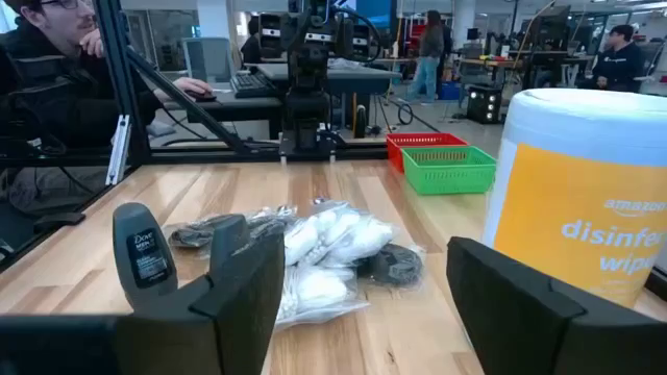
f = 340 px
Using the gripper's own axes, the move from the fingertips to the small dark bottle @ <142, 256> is eighteen centimetres to the left, eleven centimetres down and sixteen centimetres forward.
